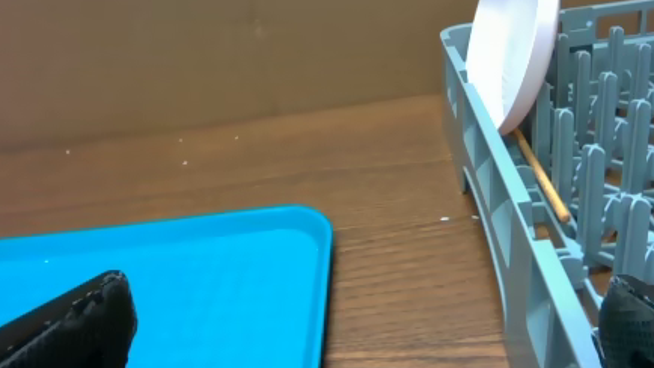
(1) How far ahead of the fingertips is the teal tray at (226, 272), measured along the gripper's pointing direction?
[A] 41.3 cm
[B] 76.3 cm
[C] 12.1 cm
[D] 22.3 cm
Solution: [D]
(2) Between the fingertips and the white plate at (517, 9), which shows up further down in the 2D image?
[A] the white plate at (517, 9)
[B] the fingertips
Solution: [B]
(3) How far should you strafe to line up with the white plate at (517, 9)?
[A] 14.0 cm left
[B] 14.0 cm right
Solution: [B]
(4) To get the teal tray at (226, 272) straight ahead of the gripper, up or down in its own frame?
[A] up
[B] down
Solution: [B]
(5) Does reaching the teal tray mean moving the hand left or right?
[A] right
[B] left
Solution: [B]
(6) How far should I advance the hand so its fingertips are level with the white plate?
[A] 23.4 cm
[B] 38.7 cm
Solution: [B]
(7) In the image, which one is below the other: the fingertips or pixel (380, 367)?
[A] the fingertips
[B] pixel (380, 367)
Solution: [B]
